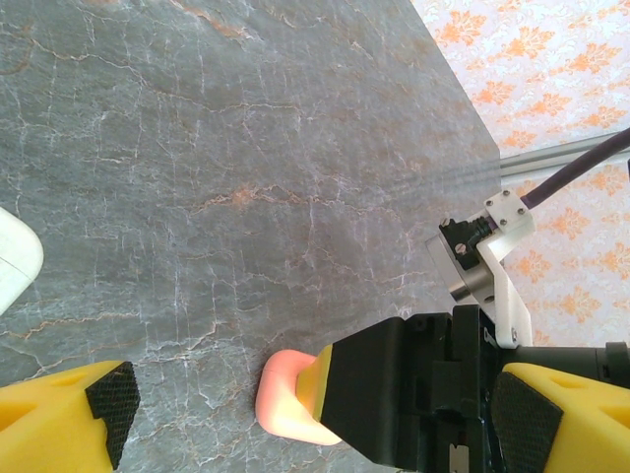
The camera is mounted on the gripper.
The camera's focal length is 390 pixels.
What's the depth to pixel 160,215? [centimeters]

It's roughly 18.3 centimeters from the lens.

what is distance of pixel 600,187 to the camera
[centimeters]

It's about 65.3 centimeters away.

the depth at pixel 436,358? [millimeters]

Its depth is about 158 millimeters.

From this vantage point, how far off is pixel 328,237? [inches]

11.1 inches from the camera.

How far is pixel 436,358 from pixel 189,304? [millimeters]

Roughly 116 millimeters in a straight line.

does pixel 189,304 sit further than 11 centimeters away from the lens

Yes

